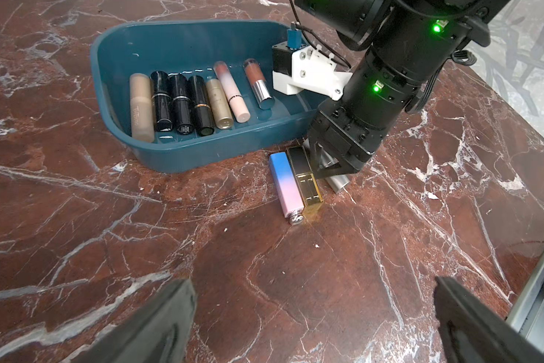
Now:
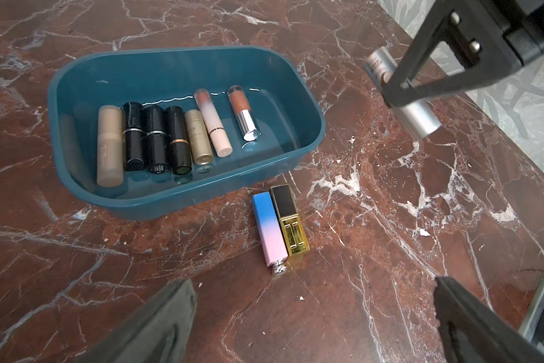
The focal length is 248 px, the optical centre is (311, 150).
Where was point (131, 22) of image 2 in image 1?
[153, 3]
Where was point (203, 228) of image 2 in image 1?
[226, 183]
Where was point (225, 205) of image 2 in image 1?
[245, 164]
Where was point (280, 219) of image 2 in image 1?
[296, 176]
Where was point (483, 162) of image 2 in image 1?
[492, 135]
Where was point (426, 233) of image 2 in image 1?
[434, 196]
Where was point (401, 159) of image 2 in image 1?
[409, 130]
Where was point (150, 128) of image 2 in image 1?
[176, 93]
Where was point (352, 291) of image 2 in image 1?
[364, 243]
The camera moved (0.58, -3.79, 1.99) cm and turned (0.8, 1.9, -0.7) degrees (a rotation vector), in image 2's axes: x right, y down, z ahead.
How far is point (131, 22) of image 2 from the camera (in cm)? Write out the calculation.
In image 1: (153, 3)
Lens distortion: small, but non-square pixels can throw off triangulation
Estimated depth ≈ 37.1 cm
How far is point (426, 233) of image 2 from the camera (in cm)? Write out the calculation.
In image 1: (434, 196)
Lens distortion: small, but non-square pixels can throw off triangulation
Estimated depth ≈ 34.7 cm
